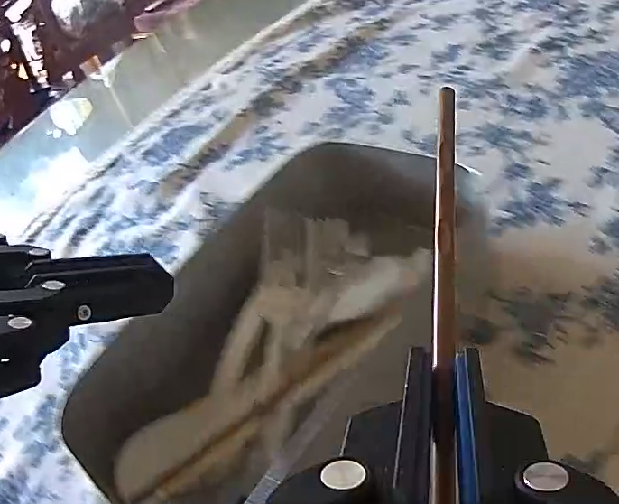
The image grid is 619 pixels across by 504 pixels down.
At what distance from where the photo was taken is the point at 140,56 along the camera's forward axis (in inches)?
32.91

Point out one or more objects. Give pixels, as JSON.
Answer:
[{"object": "dark chopstick", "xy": [444, 200]}]

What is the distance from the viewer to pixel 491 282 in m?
0.263

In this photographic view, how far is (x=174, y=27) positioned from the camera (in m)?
0.894

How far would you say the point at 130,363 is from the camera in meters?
0.261

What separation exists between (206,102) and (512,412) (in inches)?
20.63

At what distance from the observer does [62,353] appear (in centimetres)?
35.2

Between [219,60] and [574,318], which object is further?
[219,60]

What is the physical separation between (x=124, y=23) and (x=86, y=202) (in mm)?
1452

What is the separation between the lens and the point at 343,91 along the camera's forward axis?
1.533 feet

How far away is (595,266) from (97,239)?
0.375 m

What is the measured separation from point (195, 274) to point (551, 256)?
18.0 cm

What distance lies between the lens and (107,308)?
0.184 metres

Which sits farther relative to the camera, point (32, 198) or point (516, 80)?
point (32, 198)

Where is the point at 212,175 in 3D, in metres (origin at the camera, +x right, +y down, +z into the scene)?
(-0.079, -0.060, 0.442)

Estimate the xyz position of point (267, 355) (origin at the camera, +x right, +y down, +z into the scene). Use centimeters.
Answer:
(-2.1, 4.8, 25.8)

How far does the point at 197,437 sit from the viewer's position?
0.244 m
